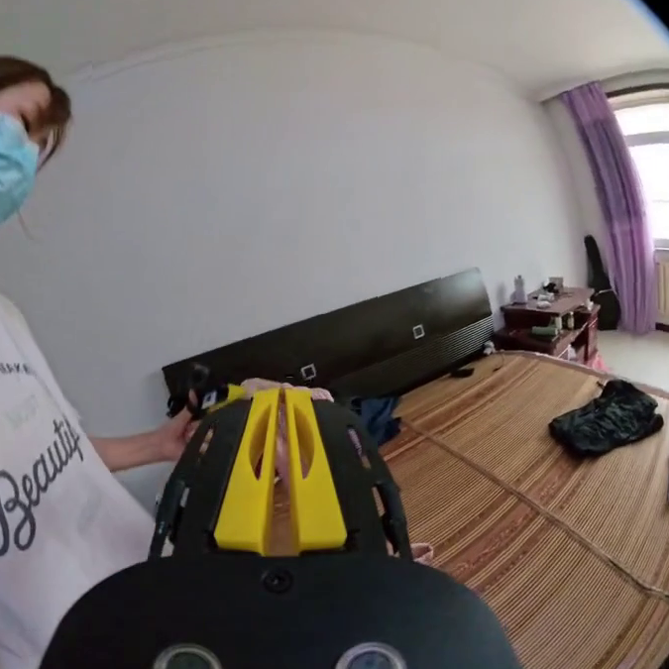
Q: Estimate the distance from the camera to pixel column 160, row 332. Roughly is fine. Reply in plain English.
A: Relative to the camera, pixel column 160, row 332 sits at a depth of 1028 mm.
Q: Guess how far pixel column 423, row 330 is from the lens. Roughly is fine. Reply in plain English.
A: From where the picture was taken, pixel column 423, row 330 is about 1447 mm away.
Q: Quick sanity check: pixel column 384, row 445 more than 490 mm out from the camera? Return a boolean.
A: true
